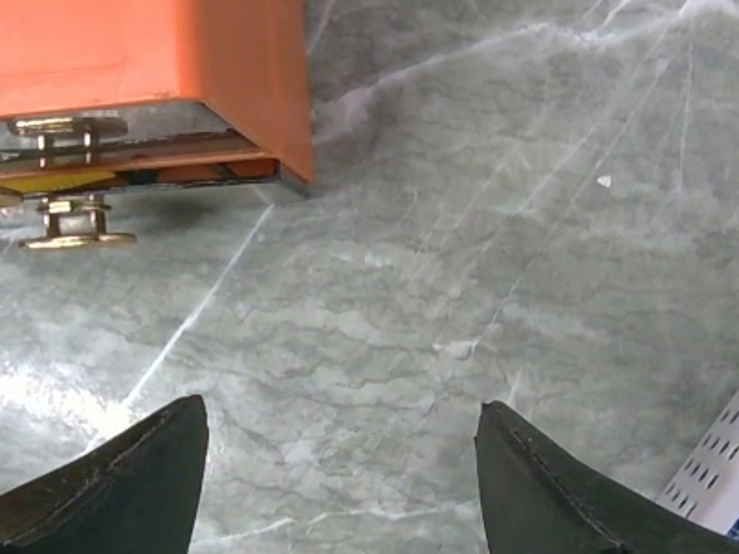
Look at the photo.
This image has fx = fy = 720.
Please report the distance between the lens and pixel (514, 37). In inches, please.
That's 11.2 inches.
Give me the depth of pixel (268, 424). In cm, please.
About 29.3 centimetres.
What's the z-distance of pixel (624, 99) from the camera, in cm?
28.1 centimetres, roughly.
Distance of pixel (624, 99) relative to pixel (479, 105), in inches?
~2.2 inches
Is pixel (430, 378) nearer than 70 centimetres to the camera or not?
Yes
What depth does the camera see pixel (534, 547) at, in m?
0.094 metres from the camera.
